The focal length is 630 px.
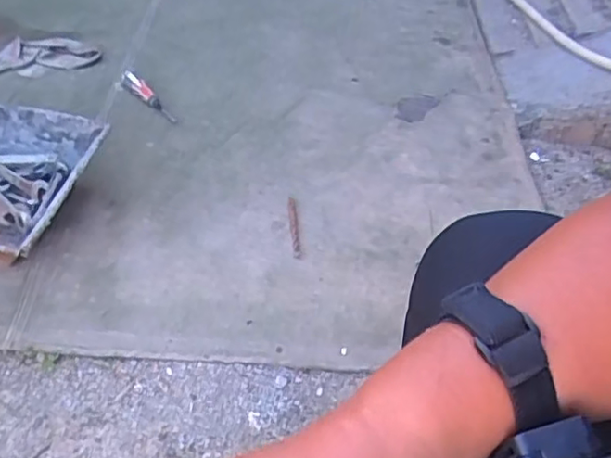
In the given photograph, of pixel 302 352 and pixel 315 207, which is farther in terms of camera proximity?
pixel 315 207

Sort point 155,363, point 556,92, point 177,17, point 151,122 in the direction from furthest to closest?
point 177,17
point 556,92
point 151,122
point 155,363

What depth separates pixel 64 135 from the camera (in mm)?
1016

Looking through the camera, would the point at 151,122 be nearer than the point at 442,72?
Yes

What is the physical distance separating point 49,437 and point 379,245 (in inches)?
21.27

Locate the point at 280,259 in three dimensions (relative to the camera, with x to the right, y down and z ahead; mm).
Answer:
(-39, 47, 966)

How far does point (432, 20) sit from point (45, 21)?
0.870m

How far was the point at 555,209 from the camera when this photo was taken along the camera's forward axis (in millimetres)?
1154

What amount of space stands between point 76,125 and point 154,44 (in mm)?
410

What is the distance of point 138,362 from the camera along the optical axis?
0.837 metres

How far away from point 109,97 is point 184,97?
140 mm

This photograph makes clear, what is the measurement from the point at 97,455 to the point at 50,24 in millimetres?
951

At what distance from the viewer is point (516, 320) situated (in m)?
0.262

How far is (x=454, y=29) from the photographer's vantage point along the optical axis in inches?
57.98

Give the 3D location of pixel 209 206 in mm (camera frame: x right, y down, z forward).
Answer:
(-159, -38, 1035)

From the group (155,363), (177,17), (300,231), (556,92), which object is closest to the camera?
(155,363)

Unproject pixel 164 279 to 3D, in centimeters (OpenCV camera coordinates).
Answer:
(-20.6, 7.4, 91.5)

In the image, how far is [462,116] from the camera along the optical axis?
4.153 feet

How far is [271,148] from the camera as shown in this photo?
1.148 m

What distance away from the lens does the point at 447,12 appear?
1524mm

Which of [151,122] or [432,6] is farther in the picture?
[432,6]

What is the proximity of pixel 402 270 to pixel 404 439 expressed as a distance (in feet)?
2.398

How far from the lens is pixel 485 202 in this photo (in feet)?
3.610
